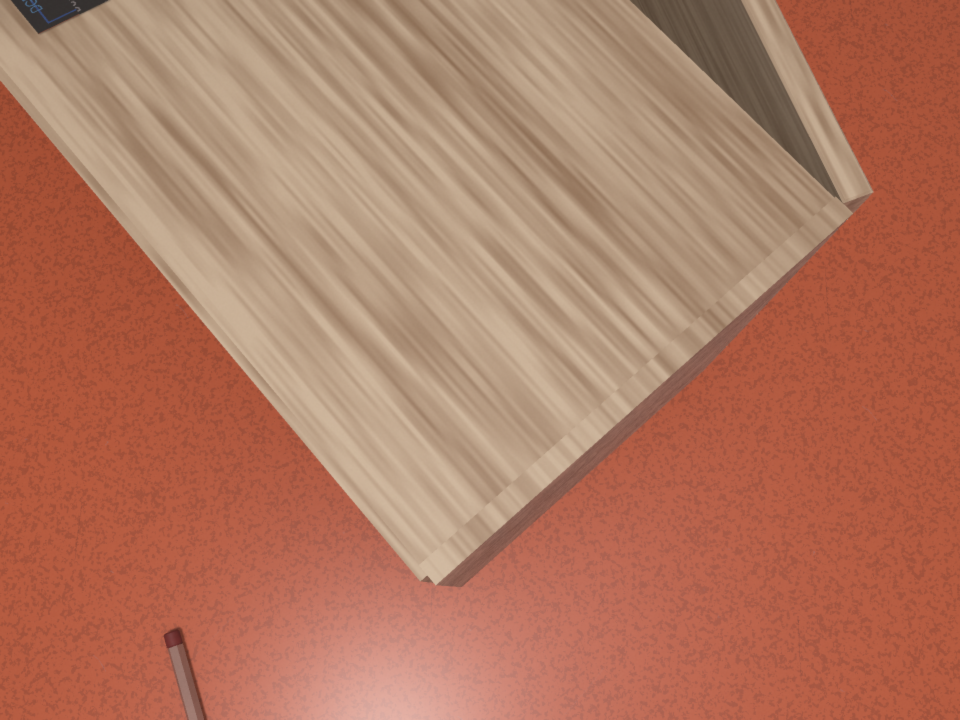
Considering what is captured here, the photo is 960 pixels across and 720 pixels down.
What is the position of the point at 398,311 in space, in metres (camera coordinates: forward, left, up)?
(0.392, 0.033, 0.020)

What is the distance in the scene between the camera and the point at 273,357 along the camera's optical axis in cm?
38.9

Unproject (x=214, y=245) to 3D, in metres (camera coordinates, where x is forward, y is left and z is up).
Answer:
(0.400, 0.110, 0.047)

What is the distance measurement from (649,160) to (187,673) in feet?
1.488

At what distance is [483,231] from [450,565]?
0.444 feet

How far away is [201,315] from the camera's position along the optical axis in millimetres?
393

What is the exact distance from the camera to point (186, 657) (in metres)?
0.640

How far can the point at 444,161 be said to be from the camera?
0.407 metres

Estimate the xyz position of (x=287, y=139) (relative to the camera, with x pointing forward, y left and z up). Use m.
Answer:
(0.410, 0.082, 0.093)

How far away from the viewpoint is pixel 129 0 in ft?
1.401

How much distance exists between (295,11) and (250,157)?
2.79 inches

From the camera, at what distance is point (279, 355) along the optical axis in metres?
0.389

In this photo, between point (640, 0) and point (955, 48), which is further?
point (955, 48)

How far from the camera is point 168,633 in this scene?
25.17 inches

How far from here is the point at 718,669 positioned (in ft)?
2.096

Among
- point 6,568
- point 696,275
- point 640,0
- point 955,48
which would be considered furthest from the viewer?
point 955,48

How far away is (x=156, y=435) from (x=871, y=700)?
514mm

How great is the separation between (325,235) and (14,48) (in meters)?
0.164

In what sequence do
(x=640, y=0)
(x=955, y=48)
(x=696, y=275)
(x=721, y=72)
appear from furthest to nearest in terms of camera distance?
(x=955, y=48), (x=640, y=0), (x=721, y=72), (x=696, y=275)

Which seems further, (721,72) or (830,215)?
(721,72)

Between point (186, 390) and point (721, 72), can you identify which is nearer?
point (721, 72)

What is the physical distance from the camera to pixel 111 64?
420 millimetres

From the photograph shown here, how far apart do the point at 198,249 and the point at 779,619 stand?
0.456 metres
